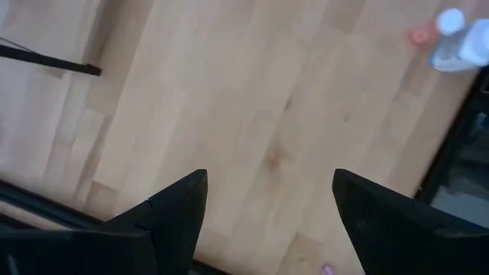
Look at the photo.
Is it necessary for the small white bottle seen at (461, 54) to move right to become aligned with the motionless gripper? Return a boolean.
False
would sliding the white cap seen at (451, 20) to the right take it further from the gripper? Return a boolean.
True
